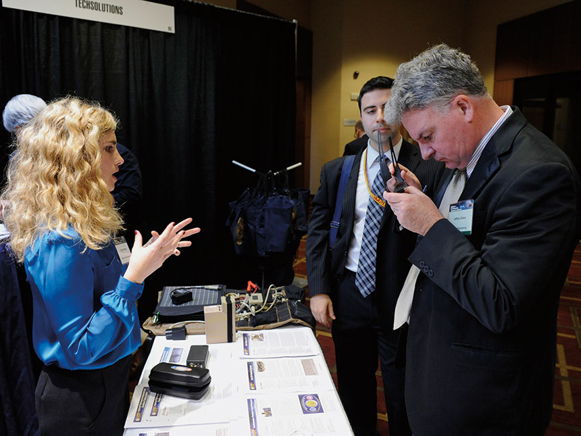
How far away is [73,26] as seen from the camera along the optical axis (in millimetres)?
2760

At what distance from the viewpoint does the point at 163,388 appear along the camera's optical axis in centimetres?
126

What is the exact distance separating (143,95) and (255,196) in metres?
1.07

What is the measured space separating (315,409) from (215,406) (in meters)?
0.27

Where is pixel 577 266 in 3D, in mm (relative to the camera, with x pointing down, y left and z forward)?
(556, -3278, 5113)

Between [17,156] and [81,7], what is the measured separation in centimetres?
190

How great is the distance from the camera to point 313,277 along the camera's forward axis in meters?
1.83

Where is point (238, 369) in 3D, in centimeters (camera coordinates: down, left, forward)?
(47, 16, 138)

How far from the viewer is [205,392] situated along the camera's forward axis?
4.12ft

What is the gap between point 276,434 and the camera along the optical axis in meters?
1.09

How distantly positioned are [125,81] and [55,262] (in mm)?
2289

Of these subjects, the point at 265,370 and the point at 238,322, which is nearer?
the point at 265,370

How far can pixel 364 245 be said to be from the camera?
67.4 inches

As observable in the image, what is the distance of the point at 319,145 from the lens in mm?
8324

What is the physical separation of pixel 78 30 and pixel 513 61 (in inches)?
268

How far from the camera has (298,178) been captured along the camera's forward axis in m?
8.36

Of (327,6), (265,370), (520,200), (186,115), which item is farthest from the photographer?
(327,6)

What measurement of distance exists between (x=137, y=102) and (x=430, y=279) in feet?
8.66

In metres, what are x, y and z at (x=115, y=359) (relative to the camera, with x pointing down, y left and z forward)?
(0.39, 0.48, 1.23)

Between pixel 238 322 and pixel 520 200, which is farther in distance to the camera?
pixel 238 322

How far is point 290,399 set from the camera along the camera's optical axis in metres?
1.23

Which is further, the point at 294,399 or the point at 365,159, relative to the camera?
the point at 365,159

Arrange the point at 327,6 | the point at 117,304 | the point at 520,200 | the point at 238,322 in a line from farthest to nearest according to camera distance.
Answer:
the point at 327,6 > the point at 238,322 > the point at 117,304 > the point at 520,200
